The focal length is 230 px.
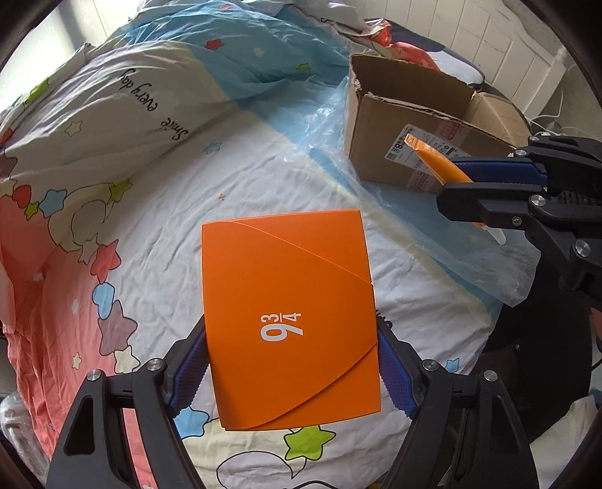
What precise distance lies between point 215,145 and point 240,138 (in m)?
0.049

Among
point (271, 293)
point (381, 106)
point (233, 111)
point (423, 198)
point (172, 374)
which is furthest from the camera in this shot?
point (233, 111)

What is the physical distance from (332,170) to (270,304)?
0.993 feet

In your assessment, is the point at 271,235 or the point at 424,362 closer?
the point at 424,362

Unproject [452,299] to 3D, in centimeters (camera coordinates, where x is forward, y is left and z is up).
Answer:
(26.9, -22.8, -6.0)

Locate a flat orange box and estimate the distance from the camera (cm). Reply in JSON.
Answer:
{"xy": [287, 316], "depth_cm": 9.5}

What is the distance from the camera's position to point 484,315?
10.14 inches

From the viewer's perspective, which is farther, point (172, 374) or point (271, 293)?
point (271, 293)

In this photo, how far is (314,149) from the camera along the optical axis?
1.187 feet

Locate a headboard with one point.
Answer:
(489, 34)

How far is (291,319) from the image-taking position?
94 millimetres

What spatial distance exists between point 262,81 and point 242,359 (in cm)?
52.3

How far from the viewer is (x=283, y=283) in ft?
0.320

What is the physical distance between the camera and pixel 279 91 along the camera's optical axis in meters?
0.425

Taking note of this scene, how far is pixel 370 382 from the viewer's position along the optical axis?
8.9cm

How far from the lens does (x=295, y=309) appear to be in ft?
0.313

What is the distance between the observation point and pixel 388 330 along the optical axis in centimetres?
9.5

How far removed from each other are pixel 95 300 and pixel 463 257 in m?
0.606

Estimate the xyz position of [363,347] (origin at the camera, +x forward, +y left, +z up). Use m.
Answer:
(0.093, -0.031, -0.039)
